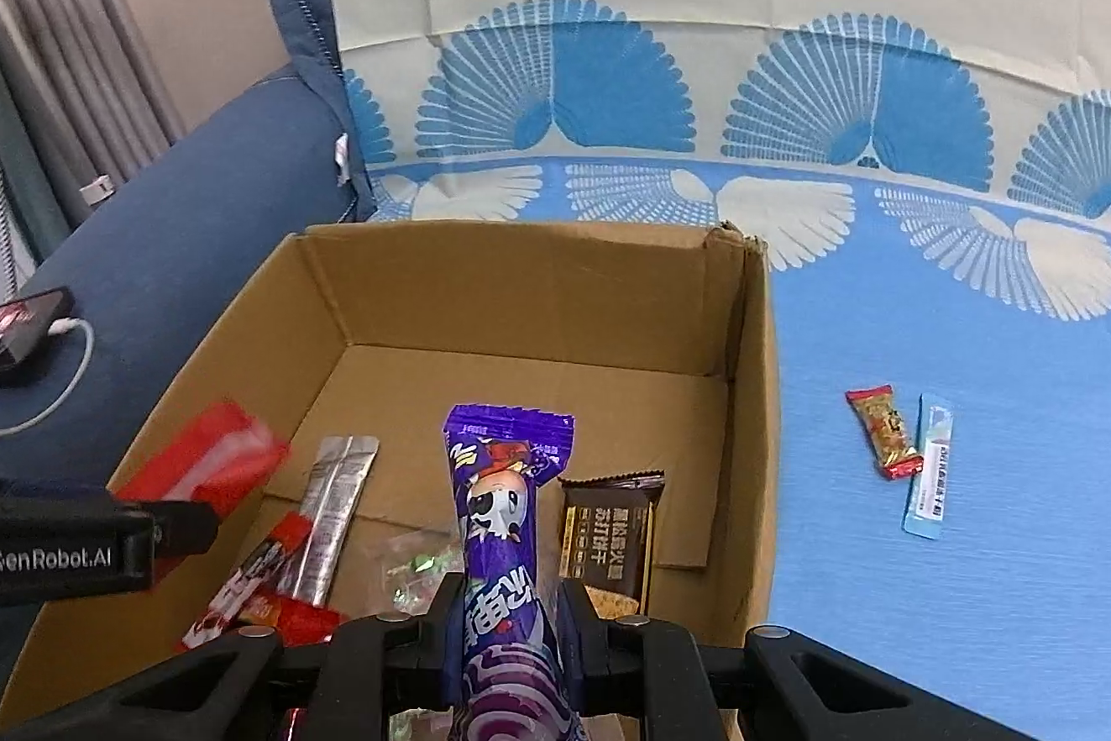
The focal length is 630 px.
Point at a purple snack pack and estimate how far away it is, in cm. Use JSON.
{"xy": [507, 554], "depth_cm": 13.0}
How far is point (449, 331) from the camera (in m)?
0.405
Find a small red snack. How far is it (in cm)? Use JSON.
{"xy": [883, 432], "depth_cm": 34.0}
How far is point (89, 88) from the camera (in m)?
0.662
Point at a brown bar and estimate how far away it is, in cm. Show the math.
Position in the image: (610, 545)
Edges: (560, 538), (653, 541)
Size in the image = sqrt((653 - 560)^2 + (541 - 538)^2) = 93 px
Actual size: about 4.4 cm
Depth = focal length * actual size / size in the image = 630 * 4.4 / 93 = 29.8 cm
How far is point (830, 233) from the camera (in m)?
0.468
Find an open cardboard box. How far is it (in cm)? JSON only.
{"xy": [521, 285], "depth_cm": 35.8}
